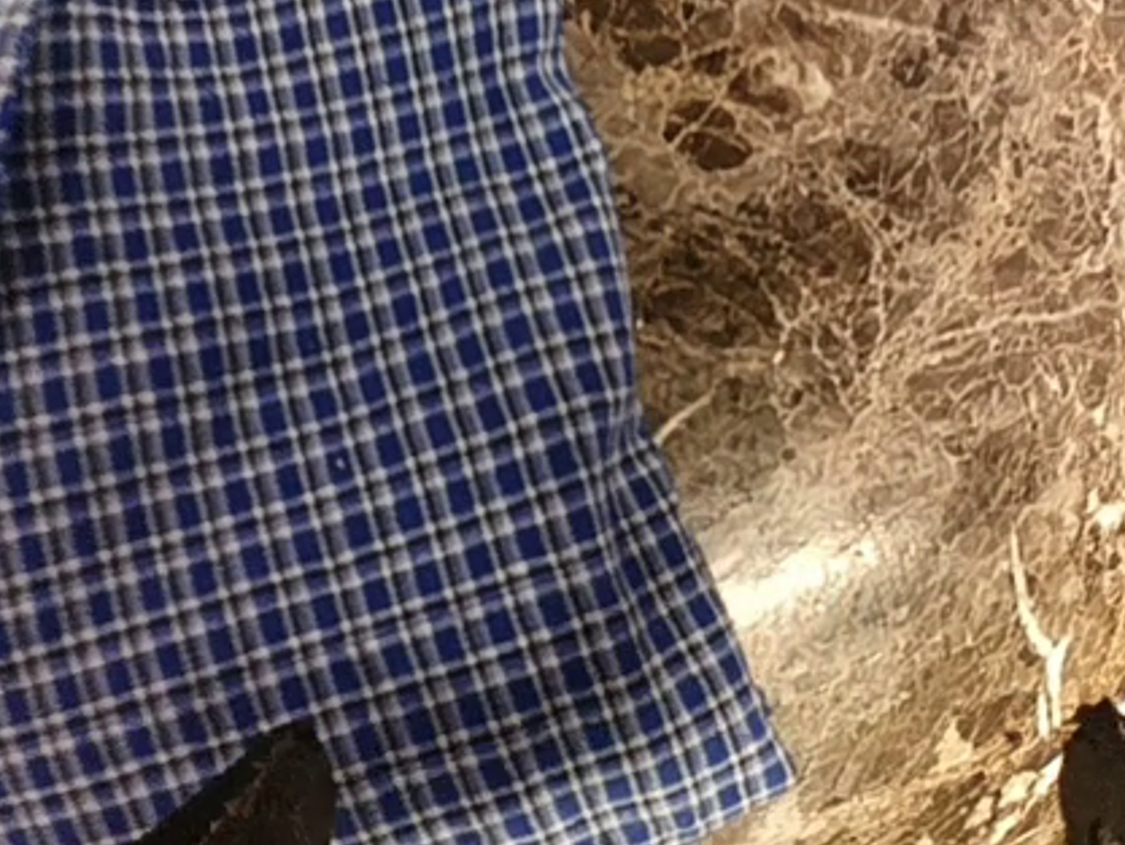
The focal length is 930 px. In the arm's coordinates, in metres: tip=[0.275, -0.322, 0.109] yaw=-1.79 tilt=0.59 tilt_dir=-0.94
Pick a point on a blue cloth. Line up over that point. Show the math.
Blue cloth: at (244, 430)
Where the gripper would land: (617, 689)
Gap right in the picture ≈ -0.047 m
Gap up in the picture ≈ 0.037 m
Picture right, in the arm's axes = (cos(yaw), sin(yaw)) = (cos(-1.79), sin(-1.79)) = (-0.217, -0.976)
Picture up, in the arm's axes = (-sin(yaw), cos(yaw)) = (0.976, -0.217)
Move = gap right × picture right + gap up × picture up = -0.047 × (-0.217, -0.976) + 0.037 × (0.976, -0.217) = (0.046, 0.038) m
Goal = tip + move = (0.275, -0.322) + (0.046, 0.038) = (0.321, -0.284) m
Length of the move = √(0.046² + 0.038²) = 0.060 m
Lined up to begin with (within 0.02 m)? 0.060 ≥ 0.02, so no
